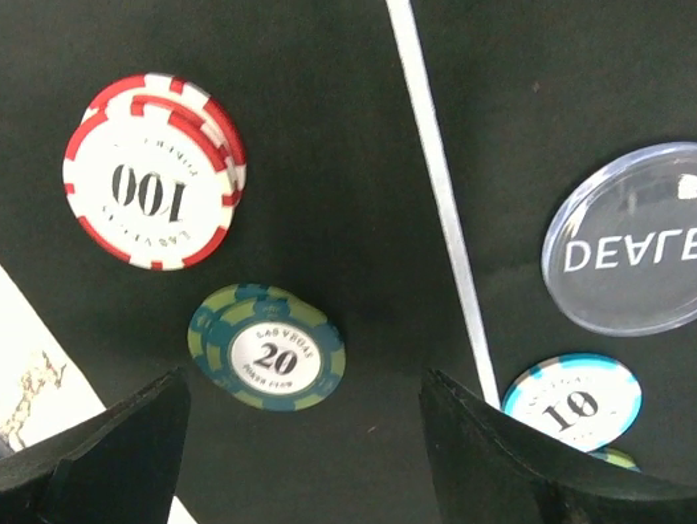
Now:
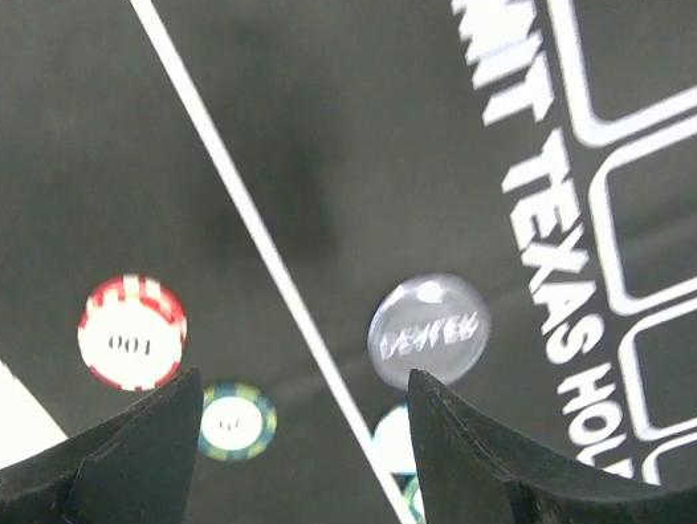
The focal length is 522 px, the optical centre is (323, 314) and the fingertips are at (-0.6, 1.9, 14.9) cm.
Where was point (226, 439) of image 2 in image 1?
[265, 379]
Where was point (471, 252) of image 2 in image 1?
out of view
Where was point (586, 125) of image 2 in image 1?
out of view
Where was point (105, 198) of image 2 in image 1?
out of view
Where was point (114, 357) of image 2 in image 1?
[120, 212]
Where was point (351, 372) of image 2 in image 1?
[499, 289]
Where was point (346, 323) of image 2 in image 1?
[511, 212]
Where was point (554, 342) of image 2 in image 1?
out of view
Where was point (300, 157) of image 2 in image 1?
out of view
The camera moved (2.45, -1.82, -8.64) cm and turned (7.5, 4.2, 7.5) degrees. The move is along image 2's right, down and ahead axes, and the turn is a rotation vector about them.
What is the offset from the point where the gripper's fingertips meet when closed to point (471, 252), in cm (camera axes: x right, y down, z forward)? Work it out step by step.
Match in image 1: out of view, so can't triangulate
Depth by eye: about 20.8 cm
Right of the camera = (x - centre x) * depth / focal length = (471 - 323) * 20.8 / 522 = 5.9 cm
Down from the camera = (y - centre y) * depth / focal length = (252 - 314) * 20.8 / 522 = -2.5 cm
From the fingertips = (right, down, depth) - fingertips = (5.9, -2.5, 20.8) - (-0.6, 1.9, 14.9) = (6.5, -4.4, 5.9) cm
Between the fingers? no
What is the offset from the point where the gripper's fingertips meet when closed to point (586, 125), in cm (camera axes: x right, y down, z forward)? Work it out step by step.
Match in image 1: out of view, so can't triangulate
Depth by eye: about 18.9 cm
Right of the camera: about 9.7 cm
Down from the camera: about -6.9 cm
From the fingertips = (right, down, depth) - fingertips = (9.7, -6.9, 18.9) - (-0.6, 1.9, 14.9) = (10.3, -8.8, 4.0) cm
Between the fingers? no
